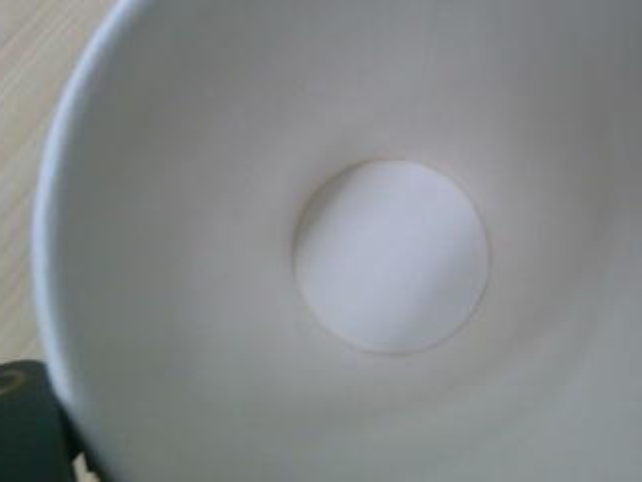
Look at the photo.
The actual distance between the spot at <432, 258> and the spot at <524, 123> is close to 5.0 cm.
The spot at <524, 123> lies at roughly 10.0 cm from the camera.
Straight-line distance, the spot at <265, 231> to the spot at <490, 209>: 6.7 cm.
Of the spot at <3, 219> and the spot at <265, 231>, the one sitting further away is the spot at <3, 219>.
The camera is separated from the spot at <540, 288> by 11.3 cm.
